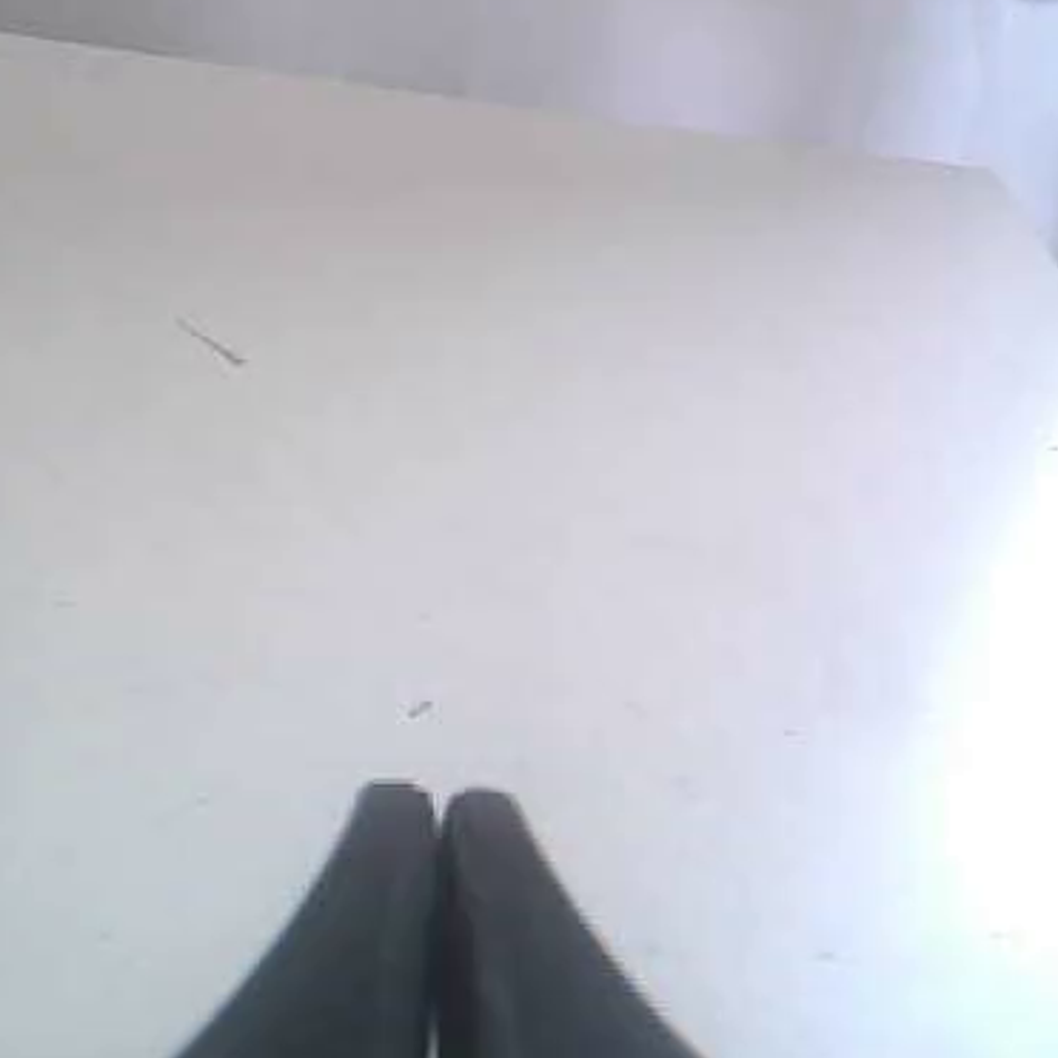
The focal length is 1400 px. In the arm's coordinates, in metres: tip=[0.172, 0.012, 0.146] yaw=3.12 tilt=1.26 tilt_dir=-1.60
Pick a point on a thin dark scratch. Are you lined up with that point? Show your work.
Thin dark scratch: at (209, 343)
Spot straight below the gripper: below the picture
Offset right in the picture ≈ -0.065 m
Offset up in the picture ≈ 0.321 m
Picture right, in the arm's axes = (cos(yaw), sin(yaw)) = (cos(3.12), sin(3.12)) = (-1.000, 0.022)
Picture up, in the arm's axes = (-sin(yaw), cos(yaw)) = (-0.022, -1.000)
Move = offset right × picture right + offset up × picture up = -0.065 × (-1.000, 0.022) + 0.321 × (-0.022, -1.000) = (0.058, -0.322) m
Goal = tip + move = (0.172, 0.012) + (0.058, -0.322) = (0.230, -0.310) m
Distance to move = √(0.058² + (-0.322)²) = 0.327 m
Lined up (within 0.02 m)? 0.327 ≥ 0.02, so no
